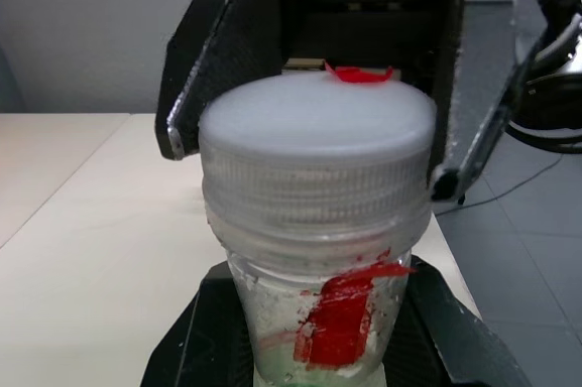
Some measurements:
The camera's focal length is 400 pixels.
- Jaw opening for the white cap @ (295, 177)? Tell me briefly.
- The white cap @ (295, 177) has a width of 3.3 cm.
